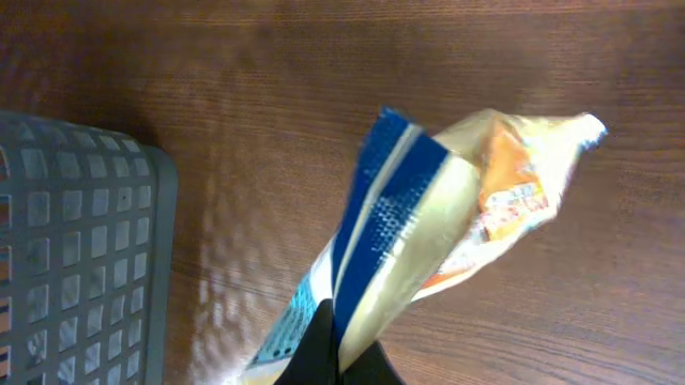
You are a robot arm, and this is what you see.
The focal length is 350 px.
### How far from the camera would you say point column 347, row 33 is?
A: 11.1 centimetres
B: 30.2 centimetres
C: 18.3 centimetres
B

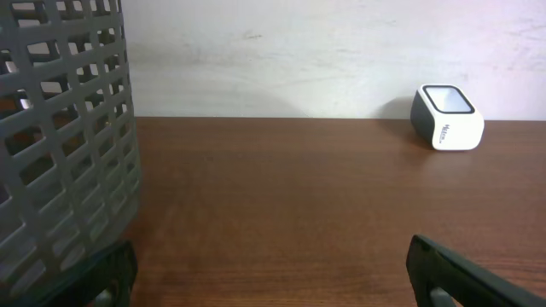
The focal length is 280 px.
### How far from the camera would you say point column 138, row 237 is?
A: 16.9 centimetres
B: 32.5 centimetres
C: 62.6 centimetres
B

